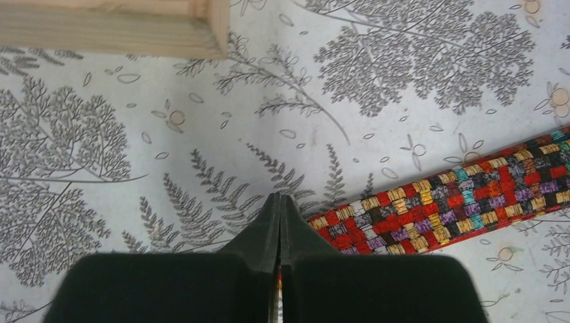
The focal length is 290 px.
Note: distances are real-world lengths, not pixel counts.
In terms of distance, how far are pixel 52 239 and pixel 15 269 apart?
0.080ft

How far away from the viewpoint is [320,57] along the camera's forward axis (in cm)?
15.2

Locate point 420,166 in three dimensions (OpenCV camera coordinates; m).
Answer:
(0.074, 0.001, 0.158)

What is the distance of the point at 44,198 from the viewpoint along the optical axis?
14.9cm

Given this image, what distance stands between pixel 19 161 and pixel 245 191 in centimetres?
11.7

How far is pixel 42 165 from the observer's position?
0.15m

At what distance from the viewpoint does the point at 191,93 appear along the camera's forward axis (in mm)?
150

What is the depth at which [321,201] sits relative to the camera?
0.16 meters

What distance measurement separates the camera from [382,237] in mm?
154

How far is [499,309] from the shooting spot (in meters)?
0.17

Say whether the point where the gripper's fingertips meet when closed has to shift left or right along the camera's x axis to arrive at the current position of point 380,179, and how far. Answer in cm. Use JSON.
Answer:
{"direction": "right", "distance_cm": 5.3}

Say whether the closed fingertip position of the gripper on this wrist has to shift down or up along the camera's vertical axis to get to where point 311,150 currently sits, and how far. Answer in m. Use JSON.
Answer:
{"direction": "up", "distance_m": 0.026}

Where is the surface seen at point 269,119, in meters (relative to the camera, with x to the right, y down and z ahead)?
(-0.009, -0.024, 0.153)

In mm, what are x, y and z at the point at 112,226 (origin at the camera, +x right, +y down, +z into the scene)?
(-92, 33, 152)

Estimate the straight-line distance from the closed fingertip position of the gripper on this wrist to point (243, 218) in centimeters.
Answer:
2.4

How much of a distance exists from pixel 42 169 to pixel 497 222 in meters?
0.24

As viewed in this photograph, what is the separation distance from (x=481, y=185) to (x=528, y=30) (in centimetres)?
8.9

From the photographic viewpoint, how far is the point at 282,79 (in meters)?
0.15

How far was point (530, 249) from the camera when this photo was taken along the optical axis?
164mm

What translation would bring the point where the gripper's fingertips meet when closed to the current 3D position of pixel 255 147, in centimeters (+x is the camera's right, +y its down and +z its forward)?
(-1.4, -2.8, 0.4)

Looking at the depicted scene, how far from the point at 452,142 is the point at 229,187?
125mm

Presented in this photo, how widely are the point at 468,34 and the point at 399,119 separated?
0.196 feet
